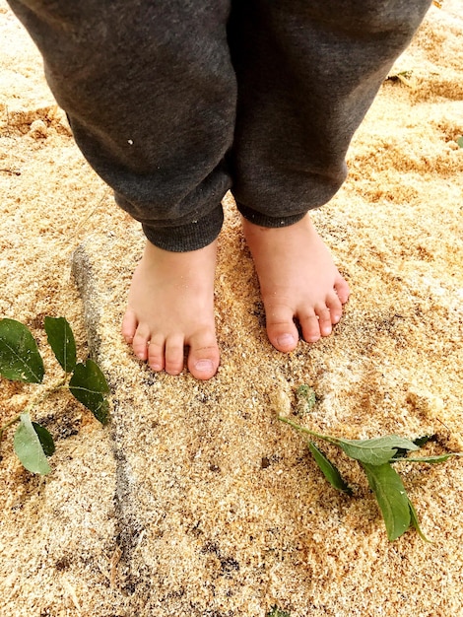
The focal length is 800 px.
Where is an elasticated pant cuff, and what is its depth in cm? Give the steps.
Position in the image: (186, 233)
Opposite edges: (150, 241), (222, 224)
Size in the image = √((222 - 150)² + (241 - 224)²) = 74 px
Actual size ≈ 6.1 cm
Depth = focal length · actual size / size in the image = 800 · 6.1 / 74 = 65.9 cm
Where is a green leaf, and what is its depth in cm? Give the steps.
Position in the image: (375, 448)
Opposite edges: (343, 449), (418, 446)
Size in the image = √((418 - 343)² + (449 - 446)²) = 75 px
Actual size ≈ 5.4 cm
Depth = focal length · actual size / size in the image = 800 · 5.4 / 75 = 57.6 cm
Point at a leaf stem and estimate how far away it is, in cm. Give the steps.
Position in the image: (308, 431)
Opposite edges: (277, 417), (338, 444)
Size in the image = √((338 - 277)² + (444 - 417)²) = 67 px
Actual size ≈ 5.0 cm
Depth = focal length · actual size / size in the image = 800 · 5.0 / 67 = 59.7 cm
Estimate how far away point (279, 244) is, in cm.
69.5
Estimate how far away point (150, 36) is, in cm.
48.4
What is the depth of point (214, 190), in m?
0.607
